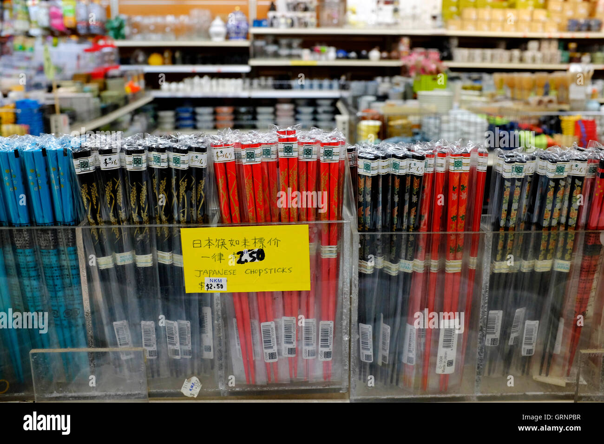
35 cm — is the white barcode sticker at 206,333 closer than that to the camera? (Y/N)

N

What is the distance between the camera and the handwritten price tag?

73 cm

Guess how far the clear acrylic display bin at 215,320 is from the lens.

74 cm

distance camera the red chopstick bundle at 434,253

73 cm

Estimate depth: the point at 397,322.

75 cm

